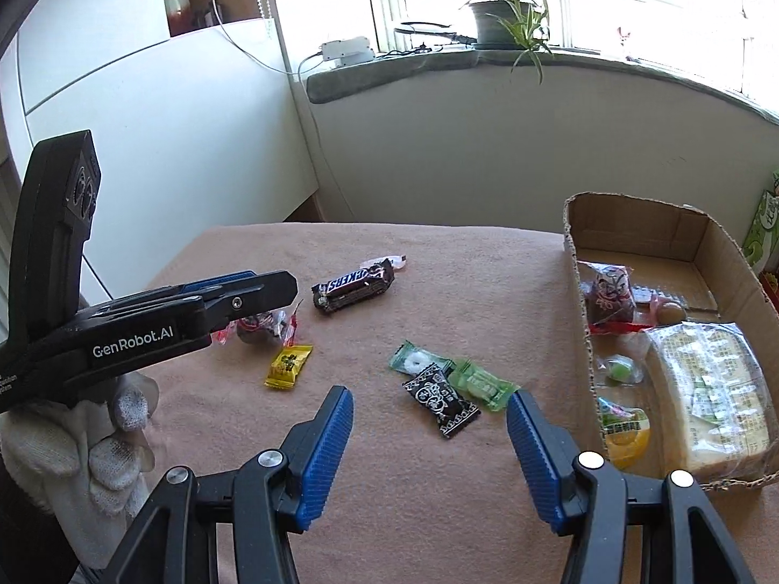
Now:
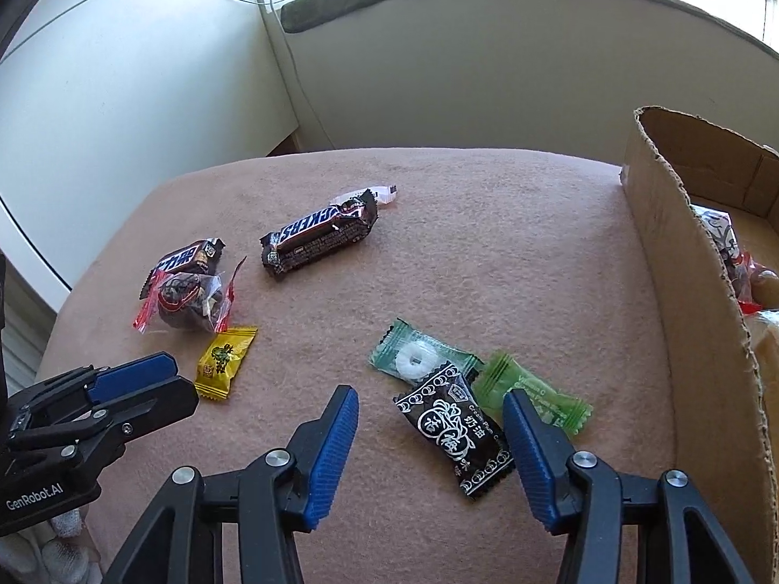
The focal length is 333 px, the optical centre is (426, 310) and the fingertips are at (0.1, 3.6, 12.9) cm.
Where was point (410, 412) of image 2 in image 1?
[411, 390]
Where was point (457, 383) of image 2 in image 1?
[438, 373]
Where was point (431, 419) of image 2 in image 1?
[423, 392]
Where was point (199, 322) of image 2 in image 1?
[270, 339]
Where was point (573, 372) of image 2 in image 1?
[510, 370]
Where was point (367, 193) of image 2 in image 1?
[386, 261]
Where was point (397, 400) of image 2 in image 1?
[404, 385]
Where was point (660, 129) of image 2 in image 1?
[590, 208]
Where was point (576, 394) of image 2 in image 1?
[511, 381]
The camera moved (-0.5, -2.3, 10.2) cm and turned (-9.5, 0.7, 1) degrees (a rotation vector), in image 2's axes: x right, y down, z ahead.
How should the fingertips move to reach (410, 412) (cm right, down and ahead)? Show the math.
Same point in image 1: (411, 390)
Lens distortion: small
With the camera's turn undone = (411, 390) rotated by (9.5, -0.7, -1) degrees = (408, 334)
Disparity in y = 334 - 412 = -78 px
Pixels from centre = 334 - 310 = 24 px
Depth = (focal length × move down - pixels from centre × move ahead) / disparity = (333 × (-2.3) - 24 × 10.2) / (-78) = (-765.9 - 244.8) / (-78) = -1010.7 / (-78) = 13.0 cm
Right of the camera ≈ -0.6 cm
Down from the camera ≈ 4.1 cm
From the fingertips = (right, down, depth) - fingertips = (-0.6, 4.1, 13.0) - (0.1, 3.6, 12.9) = (-0.7, 0.5, 0.1) cm
Between the fingers? yes
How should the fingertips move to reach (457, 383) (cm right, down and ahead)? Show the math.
Same point in image 1: (438, 373)
Lens distortion: small
With the camera's turn undone = (438, 373) rotated by (9.5, -0.7, -1) degrees = (434, 317)
Disparity in y = 317 - 383 = -66 px
Pixels from centre = 317 - 310 = 7 px
Depth = (focal length × move down - pixels from centre × move ahead) / disparity = (333 × (-2.3) - 7 × 10.2) / (-66) = (-765.9 - 71.4) / (-66) = -837.3 / (-66) = 12.7 cm
Right of the camera = (x - centre x) × depth / focal length = (457 - 426) × 12.7 / 333 = 1.2 cm
Down from the camera = (y - centre y) × depth / focal length = (383 - 310) × 12.7 / 333 = 2.8 cm
From the fingertips = (right, down, depth) - fingertips = (1.2, 2.8, 12.7) - (0.1, 3.6, 12.9) = (1.1, -0.8, -0.2) cm
Between the fingers? yes
